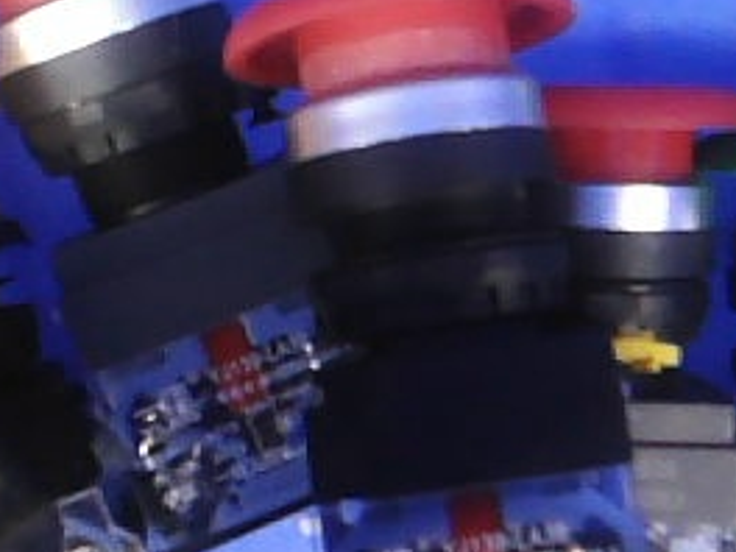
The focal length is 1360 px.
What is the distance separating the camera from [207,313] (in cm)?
15.9

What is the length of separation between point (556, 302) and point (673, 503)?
0.121 ft

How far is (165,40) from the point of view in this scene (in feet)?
0.514

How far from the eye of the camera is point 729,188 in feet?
0.588

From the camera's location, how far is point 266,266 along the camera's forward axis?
15.9cm

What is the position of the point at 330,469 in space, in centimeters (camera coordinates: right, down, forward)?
(-0.4, 1.9, 13.8)

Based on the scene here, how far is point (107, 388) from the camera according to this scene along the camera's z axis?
160mm

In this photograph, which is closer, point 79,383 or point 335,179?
point 335,179

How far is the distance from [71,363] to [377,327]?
4.9cm

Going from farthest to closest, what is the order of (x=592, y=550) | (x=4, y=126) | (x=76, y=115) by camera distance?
1. (x=4, y=126)
2. (x=76, y=115)
3. (x=592, y=550)

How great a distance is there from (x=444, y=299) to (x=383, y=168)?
1.5 centimetres

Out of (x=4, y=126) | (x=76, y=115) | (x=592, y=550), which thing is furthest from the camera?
(x=4, y=126)

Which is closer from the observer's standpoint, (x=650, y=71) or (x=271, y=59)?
(x=271, y=59)

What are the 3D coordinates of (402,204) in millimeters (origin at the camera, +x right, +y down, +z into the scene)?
(4, -7, 140)

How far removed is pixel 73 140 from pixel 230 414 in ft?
0.119

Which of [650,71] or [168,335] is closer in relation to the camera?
[168,335]

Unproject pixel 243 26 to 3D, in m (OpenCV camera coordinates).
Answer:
(-0.013, -0.027, 0.146)

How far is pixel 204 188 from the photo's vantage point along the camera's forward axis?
16.1cm

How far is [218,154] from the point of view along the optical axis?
0.161 m

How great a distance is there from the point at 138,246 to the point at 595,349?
0.180 feet

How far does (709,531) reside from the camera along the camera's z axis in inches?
6.47

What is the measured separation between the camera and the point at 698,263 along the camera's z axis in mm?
164
